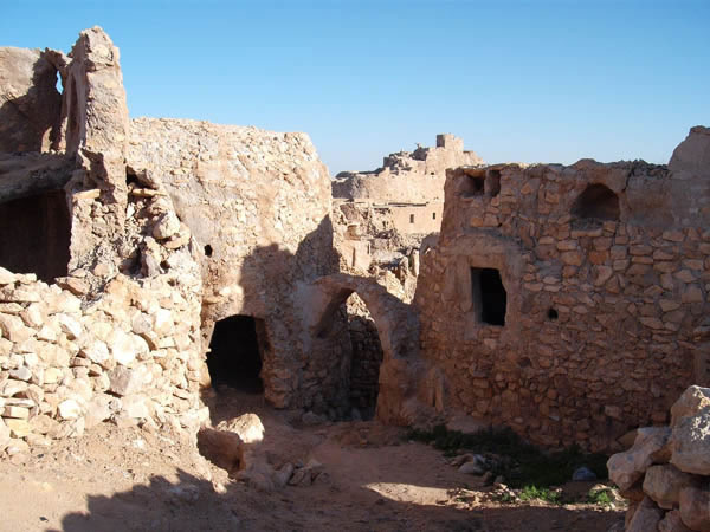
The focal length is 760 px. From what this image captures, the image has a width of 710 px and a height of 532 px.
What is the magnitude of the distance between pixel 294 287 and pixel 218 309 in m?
1.32

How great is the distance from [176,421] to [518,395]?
4.28 m

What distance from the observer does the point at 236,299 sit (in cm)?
1091

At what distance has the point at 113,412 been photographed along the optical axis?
19.6 ft

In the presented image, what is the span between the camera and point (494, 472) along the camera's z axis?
8.23 meters

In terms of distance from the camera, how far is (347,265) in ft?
44.2

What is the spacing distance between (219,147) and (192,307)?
3.88 metres

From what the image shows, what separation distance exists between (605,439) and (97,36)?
729cm

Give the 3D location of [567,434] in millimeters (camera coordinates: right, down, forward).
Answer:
(2428, 1927, 8656)

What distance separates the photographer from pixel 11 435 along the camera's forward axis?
522cm

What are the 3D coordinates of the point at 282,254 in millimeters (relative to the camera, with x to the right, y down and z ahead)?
(-1096, -169, 11406)

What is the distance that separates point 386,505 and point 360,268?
7439mm

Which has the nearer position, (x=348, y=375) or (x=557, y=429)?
(x=557, y=429)

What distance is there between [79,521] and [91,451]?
917 mm

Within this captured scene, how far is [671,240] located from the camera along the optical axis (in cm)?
791

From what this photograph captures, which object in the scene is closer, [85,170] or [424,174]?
[85,170]

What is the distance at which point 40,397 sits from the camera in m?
5.40

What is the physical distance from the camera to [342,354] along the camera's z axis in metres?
12.5

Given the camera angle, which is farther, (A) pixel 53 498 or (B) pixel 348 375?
(B) pixel 348 375

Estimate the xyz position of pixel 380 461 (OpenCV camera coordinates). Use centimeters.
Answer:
(30, 229, 884)

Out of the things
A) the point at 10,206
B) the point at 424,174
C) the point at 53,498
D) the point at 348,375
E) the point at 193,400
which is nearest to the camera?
the point at 53,498

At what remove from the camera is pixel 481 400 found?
945cm

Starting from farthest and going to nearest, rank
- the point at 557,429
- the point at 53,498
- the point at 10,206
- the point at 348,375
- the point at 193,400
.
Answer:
1. the point at 348,375
2. the point at 10,206
3. the point at 557,429
4. the point at 193,400
5. the point at 53,498
